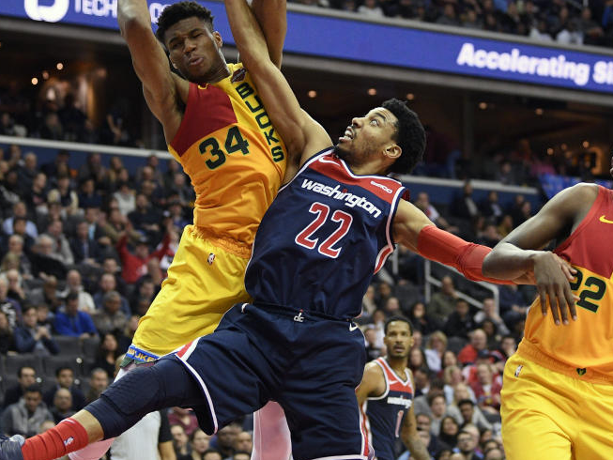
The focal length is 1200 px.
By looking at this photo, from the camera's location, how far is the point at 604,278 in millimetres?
5665

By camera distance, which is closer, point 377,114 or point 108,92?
point 377,114

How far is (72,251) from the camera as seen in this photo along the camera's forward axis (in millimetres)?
16541

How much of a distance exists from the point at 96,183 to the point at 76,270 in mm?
3748

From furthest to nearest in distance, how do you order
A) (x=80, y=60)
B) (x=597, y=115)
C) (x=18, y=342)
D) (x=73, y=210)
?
1. (x=597, y=115)
2. (x=80, y=60)
3. (x=73, y=210)
4. (x=18, y=342)

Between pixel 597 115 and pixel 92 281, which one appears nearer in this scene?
pixel 92 281

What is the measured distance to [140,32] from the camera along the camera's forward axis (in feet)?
19.0

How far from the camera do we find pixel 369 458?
5.69 metres

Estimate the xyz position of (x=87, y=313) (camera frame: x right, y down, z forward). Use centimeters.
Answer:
(-269, 102, 1472)

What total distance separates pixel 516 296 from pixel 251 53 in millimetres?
14663

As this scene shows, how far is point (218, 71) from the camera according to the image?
626 cm

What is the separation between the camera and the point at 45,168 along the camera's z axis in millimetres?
18795

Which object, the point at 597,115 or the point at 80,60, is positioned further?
the point at 597,115

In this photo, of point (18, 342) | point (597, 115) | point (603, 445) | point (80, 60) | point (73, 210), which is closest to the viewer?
point (603, 445)

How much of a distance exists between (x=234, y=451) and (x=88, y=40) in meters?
11.1

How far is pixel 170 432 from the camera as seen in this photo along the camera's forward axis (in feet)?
34.2

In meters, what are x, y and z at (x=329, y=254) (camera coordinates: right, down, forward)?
(0.11, 0.12, 5.61)

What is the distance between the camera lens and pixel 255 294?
5625 mm

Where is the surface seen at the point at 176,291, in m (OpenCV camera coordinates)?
(-0.65, 0.31, 5.98)

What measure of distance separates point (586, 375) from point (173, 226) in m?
12.1

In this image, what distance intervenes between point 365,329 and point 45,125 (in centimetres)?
857

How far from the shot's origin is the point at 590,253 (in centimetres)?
568

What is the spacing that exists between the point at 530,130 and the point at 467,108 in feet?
12.2
